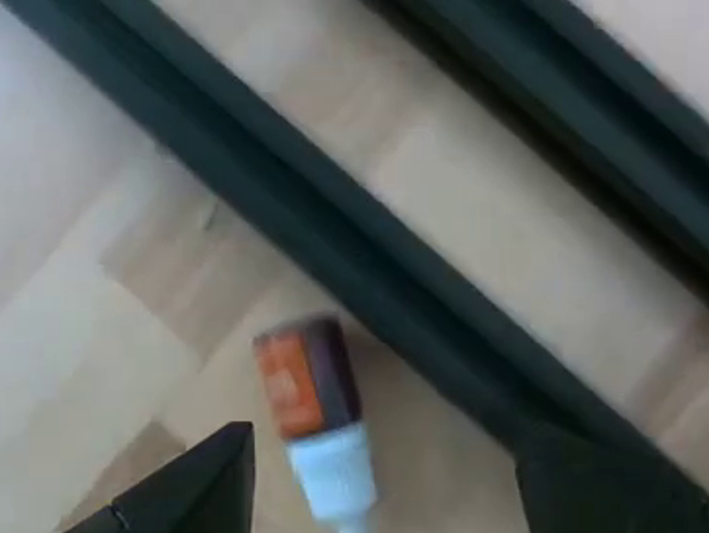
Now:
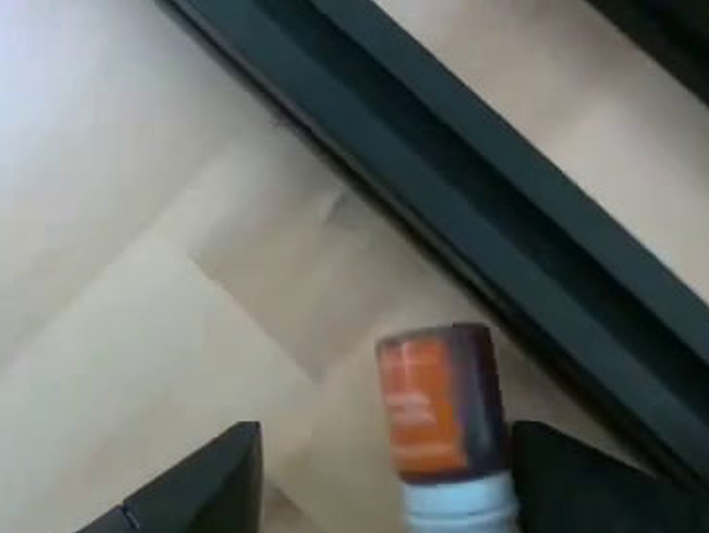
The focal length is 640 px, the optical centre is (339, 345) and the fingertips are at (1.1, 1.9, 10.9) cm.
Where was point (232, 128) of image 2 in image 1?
[124, 155]
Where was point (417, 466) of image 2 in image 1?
[292, 426]
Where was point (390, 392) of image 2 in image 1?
[267, 375]
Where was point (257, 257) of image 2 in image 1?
[151, 261]
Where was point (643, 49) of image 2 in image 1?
[449, 76]
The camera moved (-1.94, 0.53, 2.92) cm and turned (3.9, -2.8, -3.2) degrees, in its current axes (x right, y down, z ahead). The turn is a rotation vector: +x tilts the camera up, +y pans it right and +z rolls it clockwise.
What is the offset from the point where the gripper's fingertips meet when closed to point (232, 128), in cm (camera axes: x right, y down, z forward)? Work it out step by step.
In image 1: (124, 155)
Lens distortion: small
Corrected for the turn = (124, 155) rotated by (-3.9, 2.8, 3.2) degrees = (171, 194)
Shift in y = 194 - 128 = 66 px
Pixels from centre = 194 - 345 = -151 px
Depth = (focal length * move down - pixels from centre * move ahead) / shift = (640 * 0.53 - (-151) * 2.92) / 66 = (339.2 - (-440.92)) / 66 = 780.12 / 66 = 11.8 cm
Right of the camera = (x - centre x) * depth / focal length = (232 - 339) * 11.8 / 640 = -2.0 cm
Down from the camera = (y - centre y) * depth / focal length = (128 - 345) * 11.8 / 640 = -4.0 cm
Offset = (right, down, depth) - fingertips = (-2.0, -4.0, 11.8) - (1.1, 1.9, 10.9) = (-3.1, -5.9, 0.9) cm
Is that point where the fingertips would close? no
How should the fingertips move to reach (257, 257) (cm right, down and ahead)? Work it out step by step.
In image 1: (151, 261)
Lens distortion: small
Corrected for the turn = (151, 261) rotated by (-3.9, 2.8, 3.2) degrees = (189, 296)
Shift in x = 189 - 257 = -68 px
Pixels from centre = 189 - 339 = -150 px
Depth = (focal length * move right - pixels from centre * move ahead) / shift = (640 * (-1.94) - (-150) * 2.92) / (-68) = (-1241.6 - (-438)) / (-68) = -803.6 / (-68) = 11.8 cm
Right of the camera = (x - centre x) * depth / focal length = (257 - 339) * 11.8 / 640 = -1.5 cm
Down from the camera = (y - centre y) * depth / focal length = (257 - 345) * 11.8 / 640 = -1.6 cm
Offset = (right, down, depth) - fingertips = (-1.5, -1.6, 11.8) - (1.1, 1.9, 10.9) = (-2.6, -3.5, 0.9) cm
Is that point where the fingertips would close? no
